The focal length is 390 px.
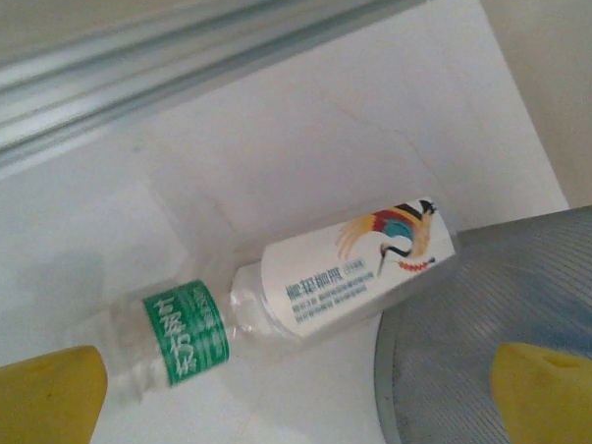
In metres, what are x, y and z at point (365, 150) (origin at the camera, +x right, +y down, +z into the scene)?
(0.051, -0.052, 0.285)

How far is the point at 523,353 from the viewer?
0.273 ft

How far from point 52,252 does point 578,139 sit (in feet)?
1.582

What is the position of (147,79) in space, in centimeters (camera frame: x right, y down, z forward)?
(-8.3, -8.0, 21.4)

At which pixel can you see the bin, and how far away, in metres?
[466,301], 0.223 metres

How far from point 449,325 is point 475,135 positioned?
205mm

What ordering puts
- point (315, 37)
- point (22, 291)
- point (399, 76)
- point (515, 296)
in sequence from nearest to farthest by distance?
point (22, 291) < point (515, 296) < point (315, 37) < point (399, 76)

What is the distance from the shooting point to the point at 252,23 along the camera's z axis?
0.254 metres

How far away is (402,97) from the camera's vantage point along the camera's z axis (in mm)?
312

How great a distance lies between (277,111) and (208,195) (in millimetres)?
75

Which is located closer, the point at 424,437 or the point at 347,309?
the point at 347,309

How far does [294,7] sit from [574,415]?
0.284 meters

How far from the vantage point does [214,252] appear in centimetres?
21.8

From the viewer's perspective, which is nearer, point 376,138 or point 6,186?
point 6,186

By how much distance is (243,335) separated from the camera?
22.0cm

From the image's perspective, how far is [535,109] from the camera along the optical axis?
418 millimetres

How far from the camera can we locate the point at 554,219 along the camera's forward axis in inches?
8.25

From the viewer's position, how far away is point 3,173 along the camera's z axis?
174 millimetres
